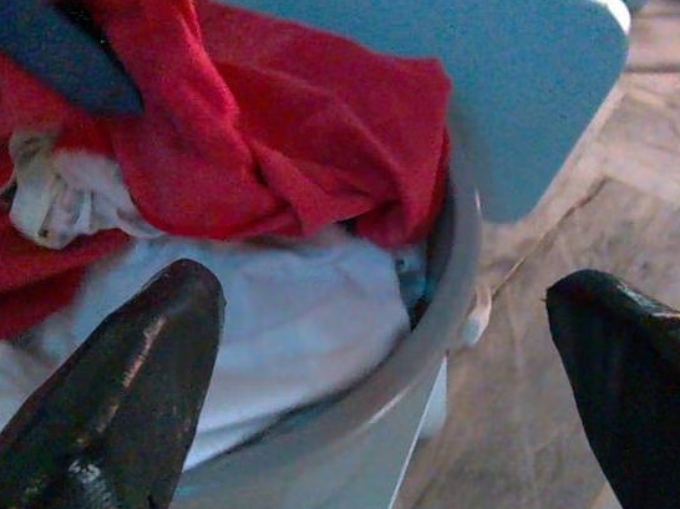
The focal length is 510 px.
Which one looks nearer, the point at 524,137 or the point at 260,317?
the point at 260,317

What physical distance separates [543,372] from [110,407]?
2.835 feet

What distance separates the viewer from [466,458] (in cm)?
74.6

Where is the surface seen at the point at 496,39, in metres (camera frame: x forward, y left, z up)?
(0.339, -0.107, 0.148)

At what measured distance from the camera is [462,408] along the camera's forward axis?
79.0 cm

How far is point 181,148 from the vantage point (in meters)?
0.22

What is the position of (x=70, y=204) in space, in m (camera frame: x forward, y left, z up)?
(0.233, 0.125, 0.023)

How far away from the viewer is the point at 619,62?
31.2 centimetres

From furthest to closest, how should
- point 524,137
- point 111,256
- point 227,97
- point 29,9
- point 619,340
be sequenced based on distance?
point 524,137, point 111,256, point 227,97, point 29,9, point 619,340

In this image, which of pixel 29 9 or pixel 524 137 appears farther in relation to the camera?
pixel 524 137

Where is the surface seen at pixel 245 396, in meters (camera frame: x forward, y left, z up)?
(0.188, 0.035, -0.053)

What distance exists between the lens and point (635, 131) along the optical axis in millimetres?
1167

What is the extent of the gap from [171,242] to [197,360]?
174 millimetres

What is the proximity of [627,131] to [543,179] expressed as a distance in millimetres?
971

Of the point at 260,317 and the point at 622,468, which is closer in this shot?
the point at 622,468

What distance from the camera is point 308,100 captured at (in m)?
0.25

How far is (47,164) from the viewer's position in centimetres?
23.2

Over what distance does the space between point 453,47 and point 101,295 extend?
0.28 m

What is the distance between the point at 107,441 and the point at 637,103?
145.5 centimetres

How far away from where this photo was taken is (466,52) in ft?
1.16

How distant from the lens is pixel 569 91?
1.099 ft

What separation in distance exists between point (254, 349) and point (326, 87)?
0.472 ft

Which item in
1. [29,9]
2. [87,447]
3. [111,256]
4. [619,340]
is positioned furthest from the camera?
[111,256]
